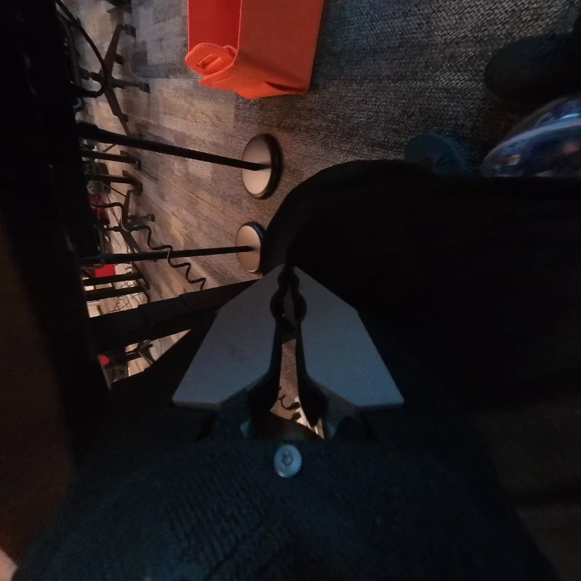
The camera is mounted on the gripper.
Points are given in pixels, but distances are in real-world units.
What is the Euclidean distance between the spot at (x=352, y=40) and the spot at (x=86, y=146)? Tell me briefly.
Around 371.3 centimetres, point to point.
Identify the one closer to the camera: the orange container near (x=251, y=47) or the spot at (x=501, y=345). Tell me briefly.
Looks like the spot at (x=501, y=345).
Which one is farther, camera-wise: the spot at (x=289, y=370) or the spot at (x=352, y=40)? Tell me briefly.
The spot at (x=289, y=370) is more distant.
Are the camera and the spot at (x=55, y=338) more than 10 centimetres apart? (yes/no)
Yes.
